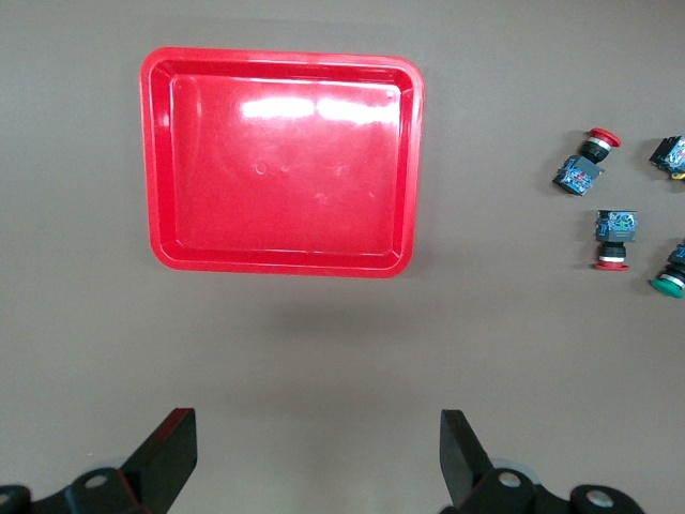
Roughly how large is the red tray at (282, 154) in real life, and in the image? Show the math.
Physical span ≈ 33.2 cm
Edge pixels: (144, 157), (417, 168)
Apparent span = √((417 − 144)² + (168 − 157)²) = 273 px
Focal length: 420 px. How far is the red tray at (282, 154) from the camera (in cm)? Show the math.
Depth = focal length × physical span ÷ apparent span = 420 × 33.2 ÷ 273 = 51.1 cm
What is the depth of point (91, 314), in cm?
57.3
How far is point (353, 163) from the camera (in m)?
0.528
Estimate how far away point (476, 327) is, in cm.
57.8
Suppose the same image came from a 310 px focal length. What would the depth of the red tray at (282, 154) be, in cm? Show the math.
Depth = focal length × physical span ÷ apparent span = 310 × 33.2 ÷ 273 = 37.7 cm
